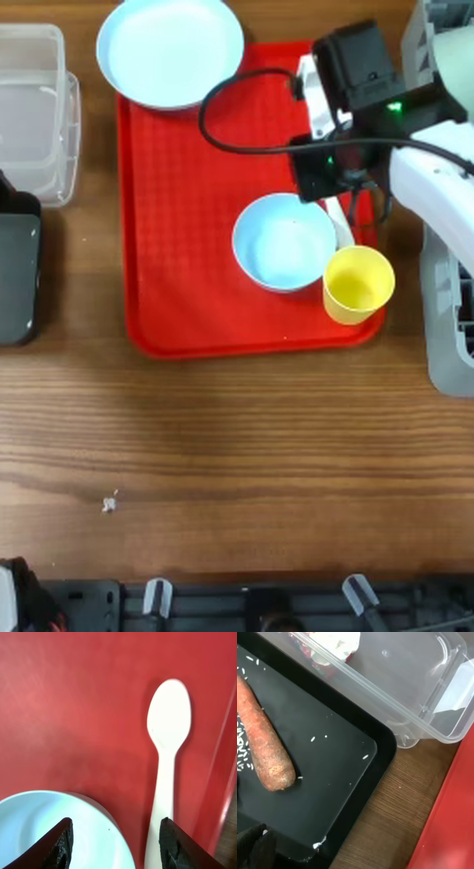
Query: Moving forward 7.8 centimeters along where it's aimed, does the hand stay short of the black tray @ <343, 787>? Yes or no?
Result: Yes.
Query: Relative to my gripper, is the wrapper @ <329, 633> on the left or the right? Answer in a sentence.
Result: I'd say left.
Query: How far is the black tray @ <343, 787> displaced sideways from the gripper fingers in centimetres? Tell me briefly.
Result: Something like 5 centimeters left.
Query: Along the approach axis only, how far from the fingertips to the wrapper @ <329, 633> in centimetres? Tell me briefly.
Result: Around 19 centimeters to go.
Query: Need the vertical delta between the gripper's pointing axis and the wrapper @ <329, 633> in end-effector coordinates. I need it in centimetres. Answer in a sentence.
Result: That's 7 centimeters up, gripper frame.
